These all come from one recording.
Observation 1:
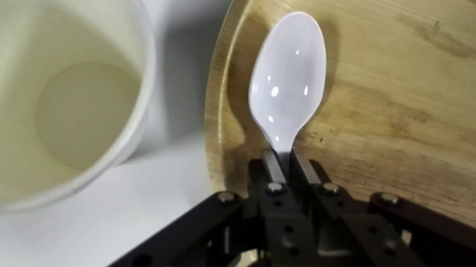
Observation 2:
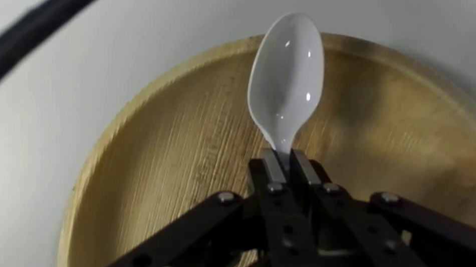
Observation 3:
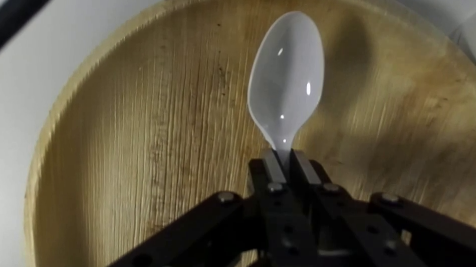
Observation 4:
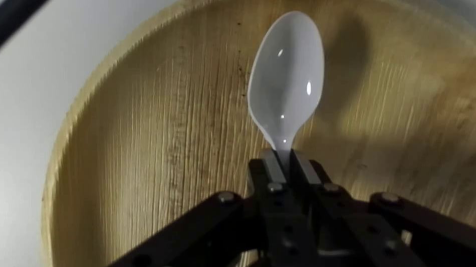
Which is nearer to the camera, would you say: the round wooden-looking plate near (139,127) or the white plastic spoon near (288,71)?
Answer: the white plastic spoon
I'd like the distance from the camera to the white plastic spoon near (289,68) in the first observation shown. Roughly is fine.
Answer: 6 inches
